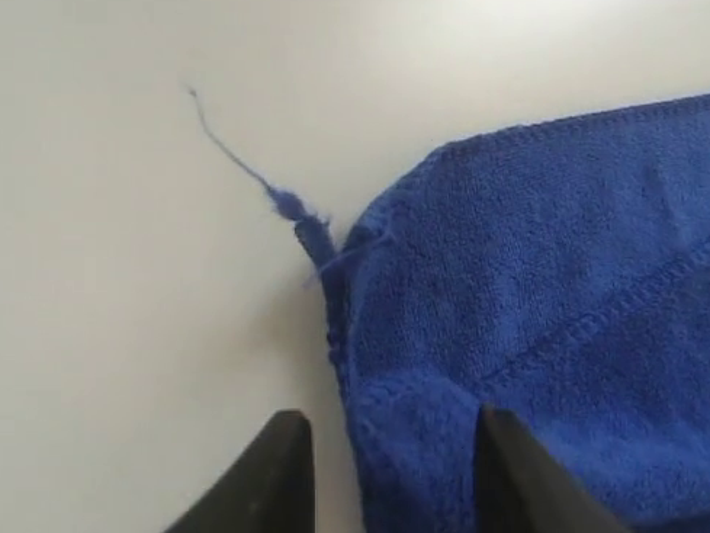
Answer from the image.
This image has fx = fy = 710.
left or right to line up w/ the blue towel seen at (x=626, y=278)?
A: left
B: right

B

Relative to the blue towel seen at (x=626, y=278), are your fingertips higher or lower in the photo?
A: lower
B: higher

A

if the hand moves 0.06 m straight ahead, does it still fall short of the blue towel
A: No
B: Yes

B

